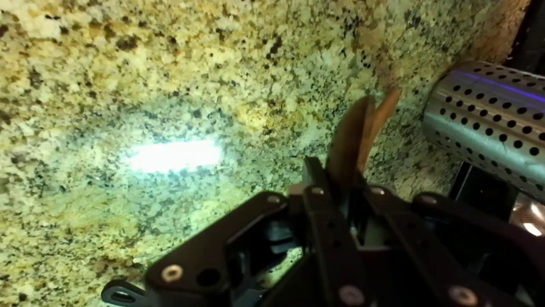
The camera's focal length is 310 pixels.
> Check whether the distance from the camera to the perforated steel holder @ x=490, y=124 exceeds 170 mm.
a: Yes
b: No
a
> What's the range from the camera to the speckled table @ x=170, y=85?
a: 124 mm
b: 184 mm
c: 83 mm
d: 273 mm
d
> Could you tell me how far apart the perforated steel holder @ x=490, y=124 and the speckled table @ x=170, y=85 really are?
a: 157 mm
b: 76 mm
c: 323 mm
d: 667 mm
c
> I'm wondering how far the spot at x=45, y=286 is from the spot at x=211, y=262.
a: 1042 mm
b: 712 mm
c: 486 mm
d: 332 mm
d
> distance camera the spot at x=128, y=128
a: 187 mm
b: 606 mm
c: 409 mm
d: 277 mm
d
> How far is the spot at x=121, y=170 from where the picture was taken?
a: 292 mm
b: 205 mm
a
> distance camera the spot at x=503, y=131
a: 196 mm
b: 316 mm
b
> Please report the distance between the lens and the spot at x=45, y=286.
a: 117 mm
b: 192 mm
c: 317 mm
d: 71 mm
c
